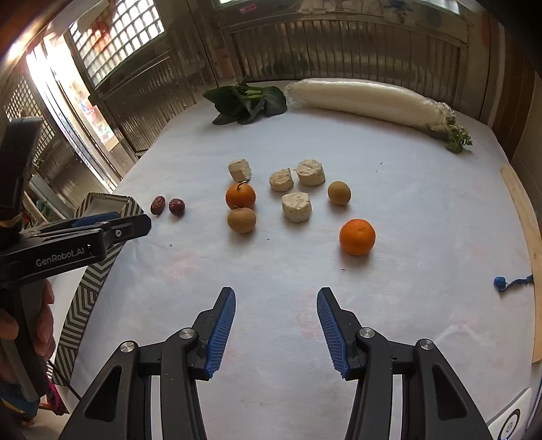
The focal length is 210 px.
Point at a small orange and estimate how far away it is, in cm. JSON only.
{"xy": [357, 236], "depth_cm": 16.2}
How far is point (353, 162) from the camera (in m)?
0.239
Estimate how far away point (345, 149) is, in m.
0.257
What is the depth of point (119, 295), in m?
0.205
